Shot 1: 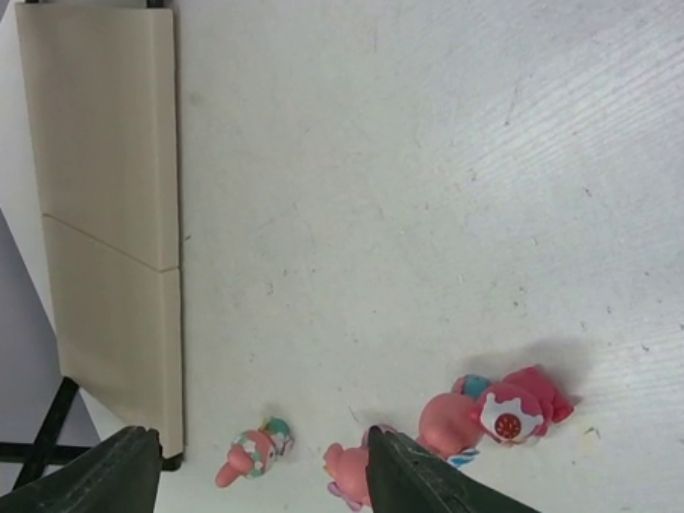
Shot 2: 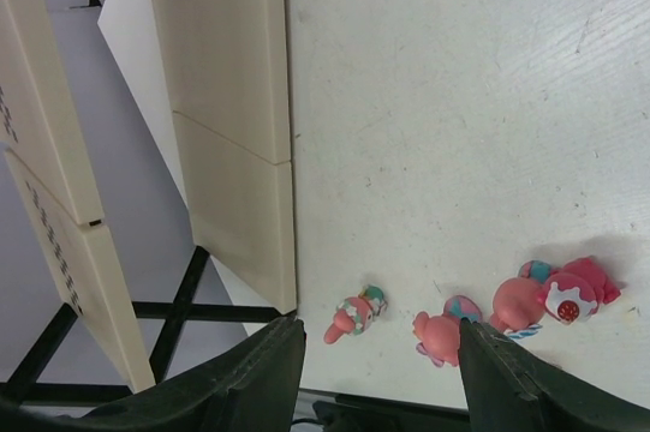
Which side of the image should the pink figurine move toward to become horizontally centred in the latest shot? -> left
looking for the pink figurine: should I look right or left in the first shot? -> right
